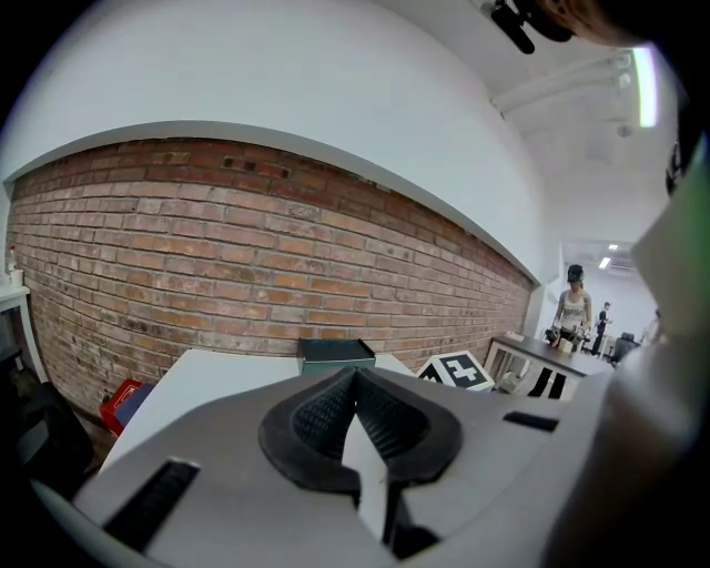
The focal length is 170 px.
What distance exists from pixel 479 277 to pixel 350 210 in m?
0.98

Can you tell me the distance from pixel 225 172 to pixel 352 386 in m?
0.67

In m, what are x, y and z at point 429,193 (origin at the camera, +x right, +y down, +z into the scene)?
(0.274, -0.336, 0.551)

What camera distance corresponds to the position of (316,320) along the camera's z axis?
588 millimetres

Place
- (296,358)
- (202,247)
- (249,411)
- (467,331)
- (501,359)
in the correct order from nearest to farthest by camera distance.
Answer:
(249,411) → (202,247) → (296,358) → (467,331) → (501,359)

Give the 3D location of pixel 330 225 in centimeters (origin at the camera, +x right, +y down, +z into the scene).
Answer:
(-9.1, -20.3, 56.4)

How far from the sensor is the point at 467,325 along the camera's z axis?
99.9 cm

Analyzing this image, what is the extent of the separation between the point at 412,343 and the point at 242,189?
95.7 centimetres

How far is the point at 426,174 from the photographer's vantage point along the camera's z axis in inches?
20.97

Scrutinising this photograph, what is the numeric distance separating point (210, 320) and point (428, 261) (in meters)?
0.92

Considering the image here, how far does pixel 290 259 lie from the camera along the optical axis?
0.53m

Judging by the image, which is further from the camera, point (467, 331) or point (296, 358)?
point (467, 331)

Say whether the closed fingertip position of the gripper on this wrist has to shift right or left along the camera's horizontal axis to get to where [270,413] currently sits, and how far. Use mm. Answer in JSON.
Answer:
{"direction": "left", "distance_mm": 42}

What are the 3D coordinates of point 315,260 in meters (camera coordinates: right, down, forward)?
(-0.138, -0.080, 0.560)

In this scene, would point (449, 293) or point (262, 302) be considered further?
point (449, 293)

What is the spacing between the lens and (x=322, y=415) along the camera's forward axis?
0.07 m

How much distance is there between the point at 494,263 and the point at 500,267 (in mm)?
157

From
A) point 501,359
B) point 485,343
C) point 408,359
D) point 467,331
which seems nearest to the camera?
point 408,359

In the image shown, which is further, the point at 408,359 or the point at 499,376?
the point at 499,376

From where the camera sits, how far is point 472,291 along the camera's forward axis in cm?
96.7

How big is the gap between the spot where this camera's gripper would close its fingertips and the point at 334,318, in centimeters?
51.9

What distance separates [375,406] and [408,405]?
0.03 m

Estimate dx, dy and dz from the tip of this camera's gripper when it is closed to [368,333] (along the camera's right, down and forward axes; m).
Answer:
(0.045, 0.156, 0.573)

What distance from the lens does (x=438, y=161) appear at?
0.55m

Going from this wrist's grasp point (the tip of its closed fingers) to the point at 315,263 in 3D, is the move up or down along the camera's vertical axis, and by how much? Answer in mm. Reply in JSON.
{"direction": "up", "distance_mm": 122}

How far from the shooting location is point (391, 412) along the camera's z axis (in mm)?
71

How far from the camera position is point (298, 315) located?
0.56 meters
